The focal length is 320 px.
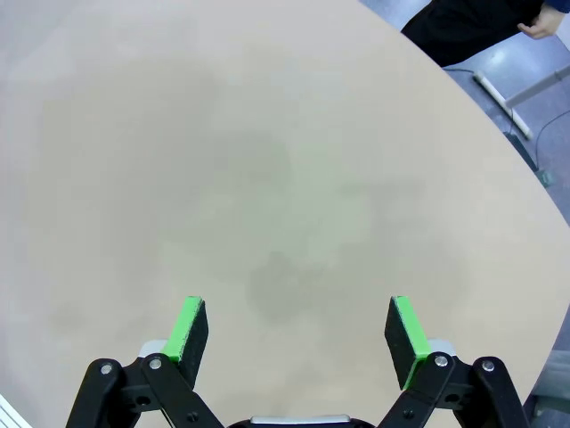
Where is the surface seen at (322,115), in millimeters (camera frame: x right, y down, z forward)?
(34, -100, 293)

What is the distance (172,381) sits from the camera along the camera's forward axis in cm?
8.6

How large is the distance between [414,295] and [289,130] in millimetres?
194

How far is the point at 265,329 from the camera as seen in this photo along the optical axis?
0.260 m

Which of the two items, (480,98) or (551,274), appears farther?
(480,98)

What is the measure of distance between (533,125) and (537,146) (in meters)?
0.143

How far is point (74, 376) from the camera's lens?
223mm

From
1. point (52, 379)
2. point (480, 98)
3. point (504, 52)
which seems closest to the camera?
point (52, 379)

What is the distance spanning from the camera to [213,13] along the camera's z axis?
0.288 m

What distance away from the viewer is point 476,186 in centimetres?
31.7

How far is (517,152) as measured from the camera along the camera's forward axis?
34.0cm

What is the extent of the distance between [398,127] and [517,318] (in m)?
0.270

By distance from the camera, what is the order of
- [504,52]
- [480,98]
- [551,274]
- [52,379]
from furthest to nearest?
[504,52], [480,98], [551,274], [52,379]

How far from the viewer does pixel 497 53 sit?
1.542m

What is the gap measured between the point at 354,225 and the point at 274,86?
0.148 meters

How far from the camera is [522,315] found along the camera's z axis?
0.311m

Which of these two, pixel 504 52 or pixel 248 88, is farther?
pixel 504 52

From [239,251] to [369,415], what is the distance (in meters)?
0.199

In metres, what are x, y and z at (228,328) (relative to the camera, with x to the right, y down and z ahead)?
(-0.048, 0.088, 0.254)

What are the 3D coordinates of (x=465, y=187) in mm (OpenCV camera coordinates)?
(194, -37, 314)

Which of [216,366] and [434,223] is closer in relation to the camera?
[216,366]

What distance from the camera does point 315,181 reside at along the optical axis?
0.283 meters
